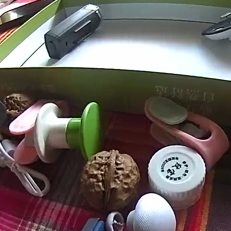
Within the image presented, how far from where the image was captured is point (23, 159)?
0.145 meters

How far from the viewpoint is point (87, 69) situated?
0.156m

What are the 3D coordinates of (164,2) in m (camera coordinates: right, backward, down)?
(0.043, -0.253, -0.115)

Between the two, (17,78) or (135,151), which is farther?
(17,78)

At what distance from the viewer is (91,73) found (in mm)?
157

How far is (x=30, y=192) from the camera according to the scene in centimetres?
14.6

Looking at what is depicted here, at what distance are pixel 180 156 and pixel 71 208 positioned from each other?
0.206 feet

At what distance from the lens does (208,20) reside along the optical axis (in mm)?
245

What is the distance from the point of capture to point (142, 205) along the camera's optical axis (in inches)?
3.99

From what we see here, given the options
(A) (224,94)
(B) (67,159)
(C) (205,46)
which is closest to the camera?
(A) (224,94)

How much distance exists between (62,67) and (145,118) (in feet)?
0.202

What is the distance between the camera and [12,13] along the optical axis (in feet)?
1.238

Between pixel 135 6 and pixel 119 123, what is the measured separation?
156 mm

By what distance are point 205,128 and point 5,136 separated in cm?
12.5

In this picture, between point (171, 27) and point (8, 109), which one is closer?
point (8, 109)

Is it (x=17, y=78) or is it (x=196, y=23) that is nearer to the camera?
(x=17, y=78)

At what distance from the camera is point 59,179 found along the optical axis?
5.86 inches

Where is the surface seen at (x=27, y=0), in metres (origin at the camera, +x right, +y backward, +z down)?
(-0.178, -0.466, -0.221)

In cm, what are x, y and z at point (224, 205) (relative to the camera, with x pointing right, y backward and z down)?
(5.2, -11.6, 4.3)

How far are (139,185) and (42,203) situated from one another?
0.056 m

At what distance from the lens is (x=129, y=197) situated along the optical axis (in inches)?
4.68

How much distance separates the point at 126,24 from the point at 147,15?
0.024 meters

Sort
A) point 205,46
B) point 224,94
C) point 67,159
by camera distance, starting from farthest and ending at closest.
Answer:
point 205,46
point 67,159
point 224,94
